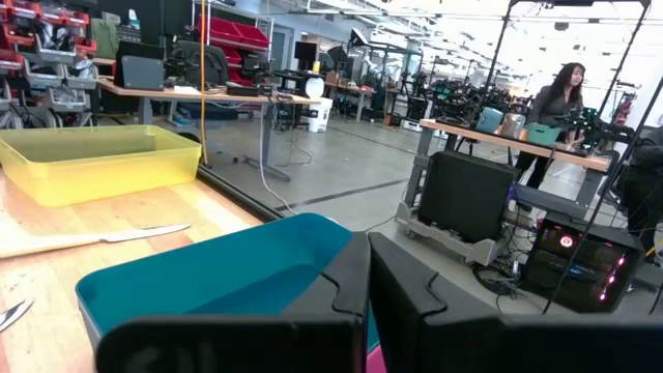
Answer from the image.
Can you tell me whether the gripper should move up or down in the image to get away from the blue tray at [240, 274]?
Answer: up
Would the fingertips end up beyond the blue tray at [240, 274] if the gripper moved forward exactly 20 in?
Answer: yes
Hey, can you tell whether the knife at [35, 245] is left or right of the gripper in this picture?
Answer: left
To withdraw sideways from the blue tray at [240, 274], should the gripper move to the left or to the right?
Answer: right
